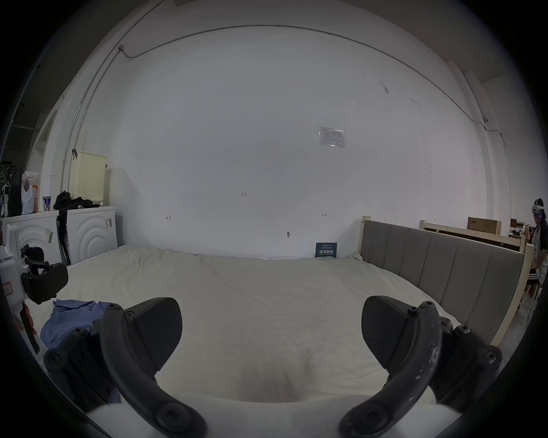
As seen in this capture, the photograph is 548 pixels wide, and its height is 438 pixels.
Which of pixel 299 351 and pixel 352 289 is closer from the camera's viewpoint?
pixel 299 351

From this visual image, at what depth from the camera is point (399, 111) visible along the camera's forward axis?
1148 mm

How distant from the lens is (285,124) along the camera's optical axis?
1142mm

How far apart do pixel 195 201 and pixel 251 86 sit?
1.104m

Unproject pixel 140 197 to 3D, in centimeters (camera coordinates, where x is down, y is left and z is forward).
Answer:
(-20.0, 121.5, 113.9)

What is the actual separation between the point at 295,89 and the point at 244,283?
1521 millimetres

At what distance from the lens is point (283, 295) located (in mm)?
639

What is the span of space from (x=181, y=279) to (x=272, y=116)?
1.285m

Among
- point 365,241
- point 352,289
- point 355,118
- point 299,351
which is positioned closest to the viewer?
point 299,351

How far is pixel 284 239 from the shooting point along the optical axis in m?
1.213

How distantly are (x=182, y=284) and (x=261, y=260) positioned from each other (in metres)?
0.570

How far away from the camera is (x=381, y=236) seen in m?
0.889

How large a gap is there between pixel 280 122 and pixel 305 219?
31.10 inches

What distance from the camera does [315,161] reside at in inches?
46.32

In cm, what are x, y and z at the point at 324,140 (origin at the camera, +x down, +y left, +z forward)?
(-63.7, -40.0, 116.4)

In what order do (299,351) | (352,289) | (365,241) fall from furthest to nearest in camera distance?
(365,241) → (352,289) → (299,351)

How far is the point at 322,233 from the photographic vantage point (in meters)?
1.222

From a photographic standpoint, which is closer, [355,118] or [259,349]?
[259,349]

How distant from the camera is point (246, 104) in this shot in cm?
111.0

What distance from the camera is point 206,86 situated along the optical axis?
1.066 m

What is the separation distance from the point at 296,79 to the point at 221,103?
27.75 inches

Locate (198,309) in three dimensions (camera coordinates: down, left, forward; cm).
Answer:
(32.5, 27.2, 48.7)

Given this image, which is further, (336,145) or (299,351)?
(336,145)
